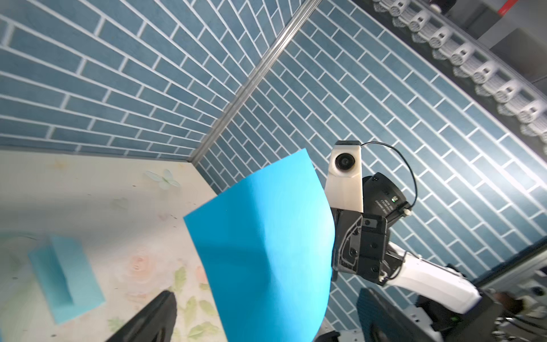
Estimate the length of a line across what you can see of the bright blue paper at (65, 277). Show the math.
True span ≈ 12.7 cm
Edge pixels: (50, 241), (81, 314)
Apparent span = √((81 − 50)² + (314 − 241)²) = 79 px
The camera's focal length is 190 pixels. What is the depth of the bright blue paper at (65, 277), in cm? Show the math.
Depth = focal length × true span / apparent span = 190 × 12.7 / 79 = 30.5 cm
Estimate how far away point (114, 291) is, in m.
0.335
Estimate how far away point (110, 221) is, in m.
0.414
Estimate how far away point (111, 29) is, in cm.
37.3
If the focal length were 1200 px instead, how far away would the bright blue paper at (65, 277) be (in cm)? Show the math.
Depth = focal length × true span / apparent span = 1200 × 12.7 / 79 = 192.9 cm
